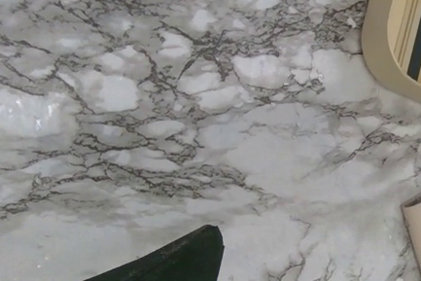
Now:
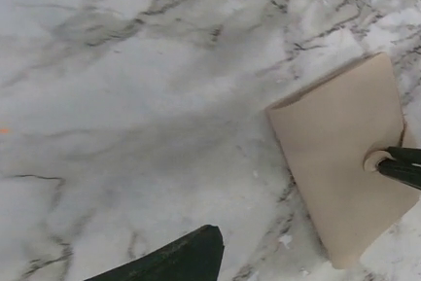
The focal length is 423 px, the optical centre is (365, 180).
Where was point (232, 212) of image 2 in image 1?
[376, 257]
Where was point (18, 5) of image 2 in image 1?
[314, 145]
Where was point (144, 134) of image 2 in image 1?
[345, 207]
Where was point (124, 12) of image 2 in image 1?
[349, 149]
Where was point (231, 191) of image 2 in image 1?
[377, 244]
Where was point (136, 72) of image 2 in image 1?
[348, 176]
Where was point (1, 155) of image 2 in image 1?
[293, 208]
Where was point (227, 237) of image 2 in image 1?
[370, 271]
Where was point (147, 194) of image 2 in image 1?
[340, 238]
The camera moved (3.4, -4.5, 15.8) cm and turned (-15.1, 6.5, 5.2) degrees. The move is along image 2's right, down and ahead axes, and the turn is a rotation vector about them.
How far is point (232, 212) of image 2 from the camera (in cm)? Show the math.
In image 1: (376, 257)
Lens distortion: small
Without the rotation = (376, 257) rotated by (15.1, -6.5, -5.2) degrees = (330, 146)
Shift in x = 330 - 232 = 98 px
Pixels from centre = 330 - 365 = -35 px
Depth = (focal length * move right - pixels from centre * move ahead) / shift = (423 * 3.4 - (-35) * 15.8) / 98 = (1438.2 - (-553)) / 98 = 1991.2 / 98 = 20.3 cm
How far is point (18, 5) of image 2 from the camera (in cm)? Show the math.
In image 1: (314, 145)
Lens distortion: too large to triangulate
Depth: about 13.6 cm
